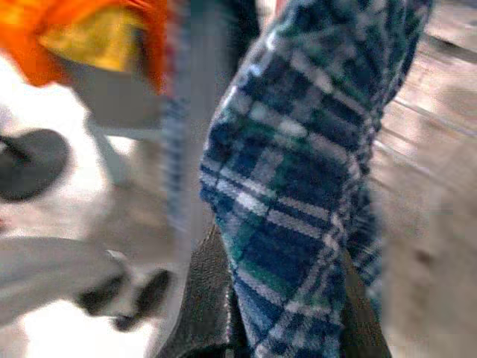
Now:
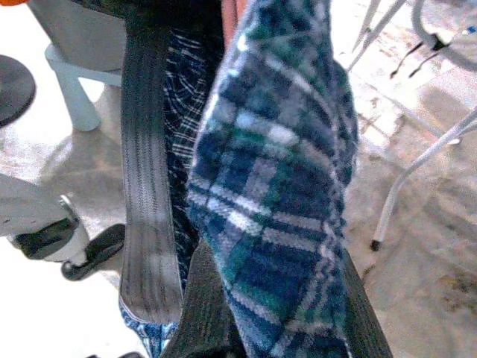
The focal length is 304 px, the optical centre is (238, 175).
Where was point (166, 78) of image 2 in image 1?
hidden
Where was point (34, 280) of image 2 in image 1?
[89, 336]
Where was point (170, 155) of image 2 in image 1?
hidden
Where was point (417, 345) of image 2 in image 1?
out of view
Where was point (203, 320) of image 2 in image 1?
on the gripper
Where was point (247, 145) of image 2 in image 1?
moved
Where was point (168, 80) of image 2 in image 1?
hidden
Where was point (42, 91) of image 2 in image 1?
[78, 154]
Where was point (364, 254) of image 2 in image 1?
[414, 270]
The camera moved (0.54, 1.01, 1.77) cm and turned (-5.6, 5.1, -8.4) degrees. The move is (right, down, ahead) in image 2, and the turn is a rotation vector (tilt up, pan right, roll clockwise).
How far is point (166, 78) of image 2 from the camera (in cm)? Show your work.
In image 1: hidden, so can't triangulate
Depth ≈ 13.6 cm
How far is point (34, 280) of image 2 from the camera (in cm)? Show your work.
In image 1: (89, 336)
Lens distortion: small
Corrected for the turn = (89, 336) rotated by (5.6, -5.1, 8.4) degrees = (41, 282)
Shift in x = 41 − 34 = 7 px, too small to triangulate
Depth ≈ 76.4 cm
